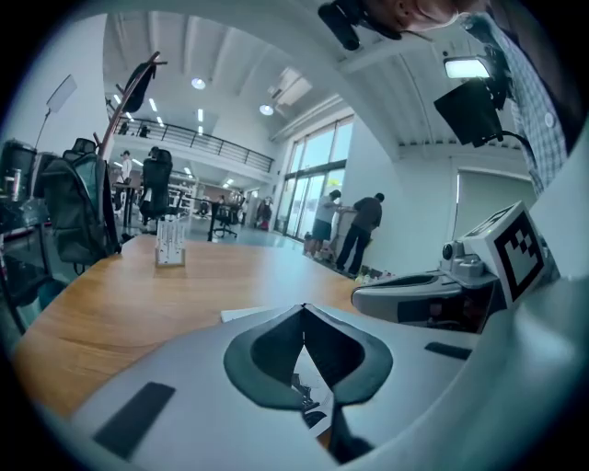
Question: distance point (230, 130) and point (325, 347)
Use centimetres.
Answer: 649.2 cm

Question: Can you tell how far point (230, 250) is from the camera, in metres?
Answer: 0.693 m

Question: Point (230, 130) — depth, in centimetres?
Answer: 428.3 cm

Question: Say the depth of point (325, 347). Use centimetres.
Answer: 7.5 cm

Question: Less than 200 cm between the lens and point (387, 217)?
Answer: no

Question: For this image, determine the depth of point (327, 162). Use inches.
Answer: 156.9 in

